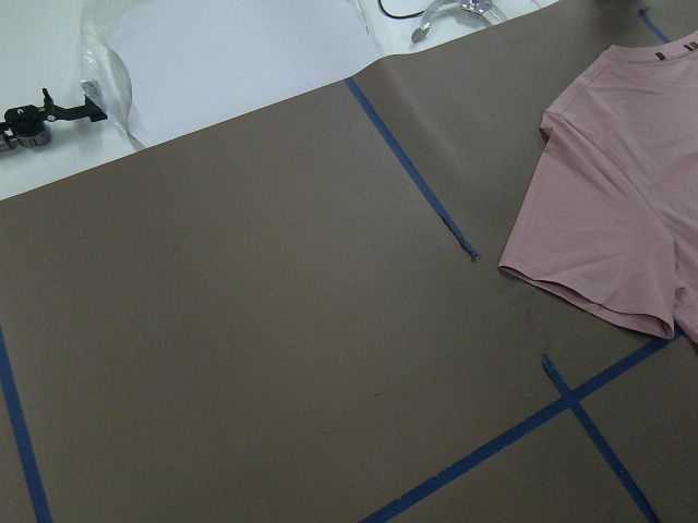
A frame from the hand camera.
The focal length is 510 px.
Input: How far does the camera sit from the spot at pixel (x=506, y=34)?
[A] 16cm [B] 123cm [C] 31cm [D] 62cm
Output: D
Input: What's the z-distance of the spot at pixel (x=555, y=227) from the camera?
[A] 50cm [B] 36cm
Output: A
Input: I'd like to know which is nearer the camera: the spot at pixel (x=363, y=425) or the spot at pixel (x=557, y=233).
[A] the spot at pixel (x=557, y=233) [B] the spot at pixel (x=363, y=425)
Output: B
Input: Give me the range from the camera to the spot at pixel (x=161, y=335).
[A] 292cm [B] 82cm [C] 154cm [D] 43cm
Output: D
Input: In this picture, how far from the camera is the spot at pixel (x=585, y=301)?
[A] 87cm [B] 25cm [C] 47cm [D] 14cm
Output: C
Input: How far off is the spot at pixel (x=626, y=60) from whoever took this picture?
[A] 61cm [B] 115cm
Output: A
